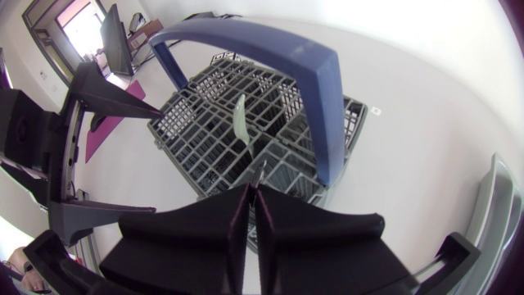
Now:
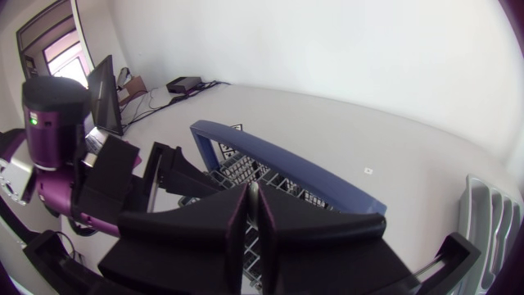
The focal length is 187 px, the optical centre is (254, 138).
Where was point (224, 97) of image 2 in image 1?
hidden
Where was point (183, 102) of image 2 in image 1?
hidden
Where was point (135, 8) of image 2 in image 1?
out of view
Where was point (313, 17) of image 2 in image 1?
out of view
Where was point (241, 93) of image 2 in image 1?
hidden
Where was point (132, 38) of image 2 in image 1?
out of view
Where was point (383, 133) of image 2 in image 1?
[402, 75]
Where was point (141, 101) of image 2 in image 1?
hidden
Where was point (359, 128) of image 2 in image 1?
[374, 63]
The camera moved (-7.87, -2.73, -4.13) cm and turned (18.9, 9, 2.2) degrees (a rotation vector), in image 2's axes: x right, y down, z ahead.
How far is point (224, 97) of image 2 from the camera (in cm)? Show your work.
Same point in image 1: hidden, so can't triangulate
Depth ≈ 78.4 cm
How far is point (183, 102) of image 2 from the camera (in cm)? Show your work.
Same point in image 1: hidden, so can't triangulate
Depth ≈ 85.8 cm
